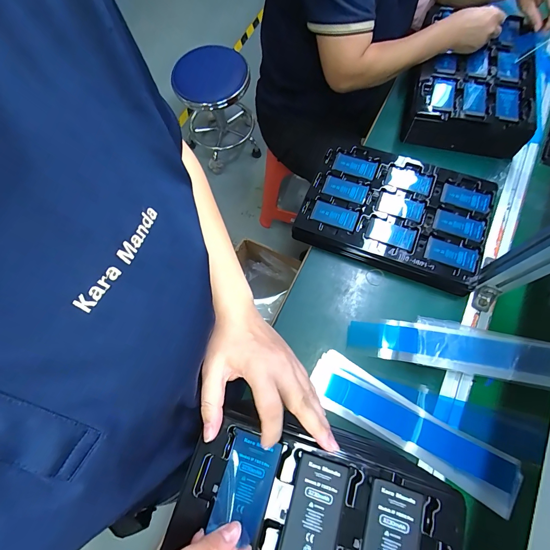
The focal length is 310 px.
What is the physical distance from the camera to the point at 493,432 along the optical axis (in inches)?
18.88

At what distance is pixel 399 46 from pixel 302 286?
0.529 metres

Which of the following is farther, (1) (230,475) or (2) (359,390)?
(2) (359,390)

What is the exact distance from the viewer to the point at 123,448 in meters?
0.184

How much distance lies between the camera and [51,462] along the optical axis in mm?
155

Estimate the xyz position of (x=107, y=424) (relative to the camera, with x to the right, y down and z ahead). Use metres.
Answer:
(-0.093, 0.083, 0.173)

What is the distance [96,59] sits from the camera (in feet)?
0.559

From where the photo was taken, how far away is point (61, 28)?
153 millimetres

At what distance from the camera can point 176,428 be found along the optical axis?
267 mm

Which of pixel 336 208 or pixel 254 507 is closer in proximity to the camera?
pixel 254 507

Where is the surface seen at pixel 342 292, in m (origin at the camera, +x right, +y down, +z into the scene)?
(0.126, 0.032, 0.574)

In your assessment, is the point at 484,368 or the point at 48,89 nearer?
the point at 48,89

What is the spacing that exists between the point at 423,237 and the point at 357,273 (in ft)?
0.432

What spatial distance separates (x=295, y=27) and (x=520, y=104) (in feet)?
1.565

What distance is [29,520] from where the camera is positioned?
15.3cm

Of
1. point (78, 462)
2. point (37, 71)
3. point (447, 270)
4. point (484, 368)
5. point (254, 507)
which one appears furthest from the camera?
point (447, 270)

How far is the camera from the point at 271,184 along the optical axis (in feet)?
3.970

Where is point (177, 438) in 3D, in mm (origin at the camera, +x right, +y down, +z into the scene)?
(-85, 143, 271)

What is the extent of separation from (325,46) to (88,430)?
0.742 m

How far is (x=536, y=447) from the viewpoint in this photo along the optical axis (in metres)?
0.465

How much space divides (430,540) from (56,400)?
0.976ft

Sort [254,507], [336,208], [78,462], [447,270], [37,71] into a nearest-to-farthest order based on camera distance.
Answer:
[37,71] → [78,462] → [254,507] → [447,270] → [336,208]

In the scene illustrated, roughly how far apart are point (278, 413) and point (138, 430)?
110 mm
